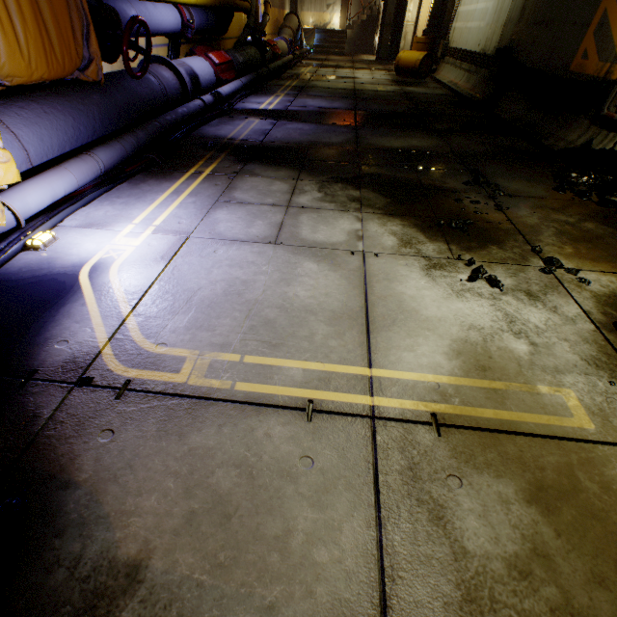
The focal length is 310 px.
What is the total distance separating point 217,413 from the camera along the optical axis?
4.86 feet

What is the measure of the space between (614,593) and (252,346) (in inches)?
68.1

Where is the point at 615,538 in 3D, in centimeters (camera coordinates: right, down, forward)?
(116, 87, 117)

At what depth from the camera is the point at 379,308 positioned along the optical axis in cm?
207

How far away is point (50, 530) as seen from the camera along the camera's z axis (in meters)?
1.12

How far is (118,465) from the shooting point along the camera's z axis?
1.29 m

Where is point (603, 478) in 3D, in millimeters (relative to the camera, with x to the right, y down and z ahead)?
(1265, 731, 1325)

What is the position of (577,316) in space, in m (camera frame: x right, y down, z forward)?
(1.82, 0.06, 2.09)

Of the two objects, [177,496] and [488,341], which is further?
[488,341]

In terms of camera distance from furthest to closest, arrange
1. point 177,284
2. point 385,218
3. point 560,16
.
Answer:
point 560,16
point 385,218
point 177,284

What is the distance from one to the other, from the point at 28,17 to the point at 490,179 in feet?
17.0

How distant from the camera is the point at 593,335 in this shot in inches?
77.1

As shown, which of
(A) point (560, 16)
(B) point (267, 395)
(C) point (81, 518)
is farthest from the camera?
(A) point (560, 16)

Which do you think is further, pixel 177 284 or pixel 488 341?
pixel 177 284

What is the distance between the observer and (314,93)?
335 inches

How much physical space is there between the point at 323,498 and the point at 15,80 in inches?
180

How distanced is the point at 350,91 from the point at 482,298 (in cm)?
924

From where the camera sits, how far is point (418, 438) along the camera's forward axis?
56.2 inches

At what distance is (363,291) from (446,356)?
702 millimetres

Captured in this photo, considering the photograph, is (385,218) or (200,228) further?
(385,218)

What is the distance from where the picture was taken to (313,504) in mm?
1214

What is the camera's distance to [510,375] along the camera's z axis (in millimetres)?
1708

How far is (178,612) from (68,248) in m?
2.57
